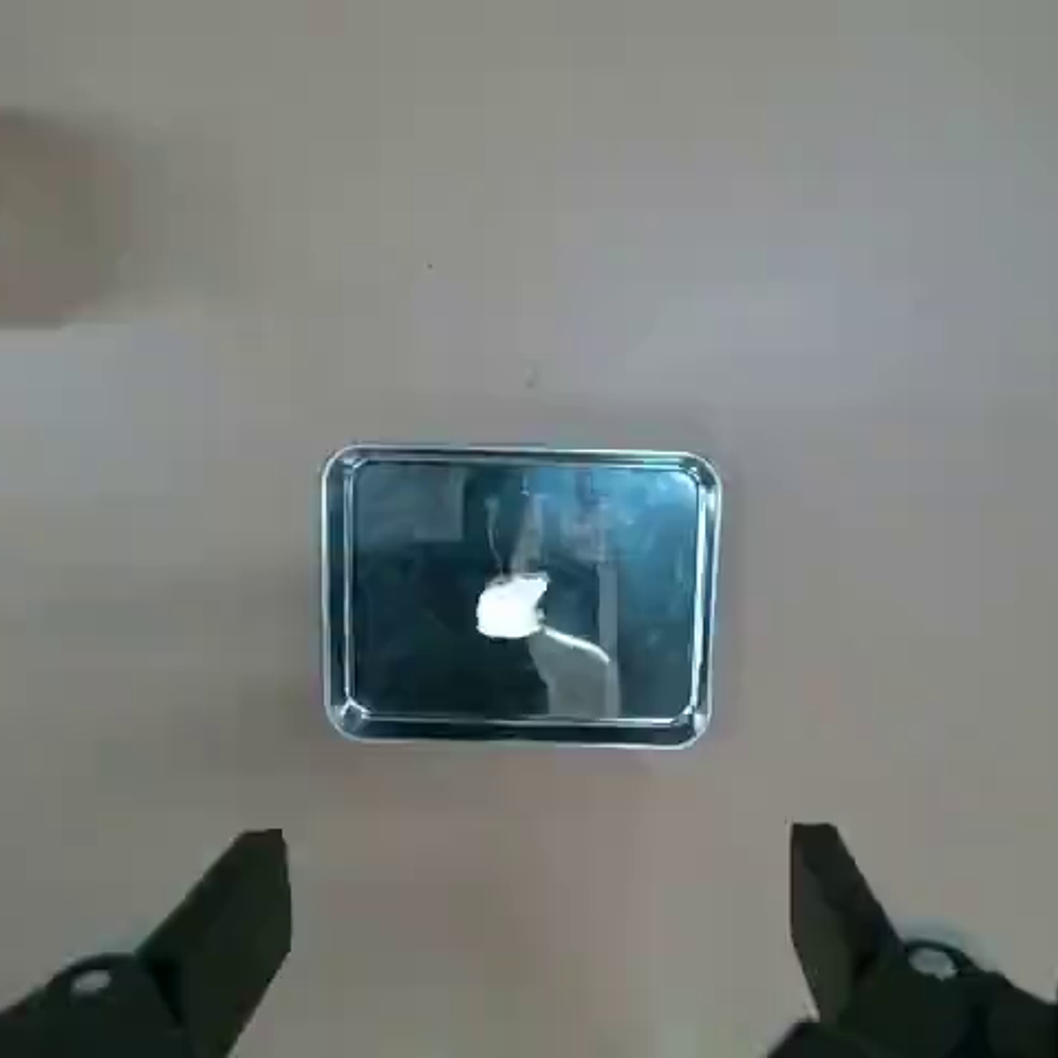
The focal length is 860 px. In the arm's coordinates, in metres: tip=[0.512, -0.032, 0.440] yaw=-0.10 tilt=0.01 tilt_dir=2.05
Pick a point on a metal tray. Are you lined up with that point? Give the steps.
Metal tray: at (521, 598)
Going straight down, the gripper lands at: (588, 546)
Gap right in the picture ≈ -0.048 m
Gap up in the picture ≈ -0.035 m
Picture right, in the arm's axes = (cos(yaw), sin(yaw)) = (cos(-0.10), sin(-0.10)) = (0.995, -0.100)
Picture up, in the arm's axes = (-sin(yaw), cos(yaw)) = (0.100, 0.995)
Move = gap right × picture right + gap up × picture up = -0.048 × (0.995, -0.100) + (-0.035) × (0.100, 0.995) = (-0.051, -0.030) m
Goal = tip + move = (0.512, -0.032) + (-0.051, -0.030) = (0.461, -0.062) m
Length of the move = √((-0.051)² + (-0.030)²) = 0.059 m
Lined up (within 0.02 m)? 0.059 ≥ 0.02, so no
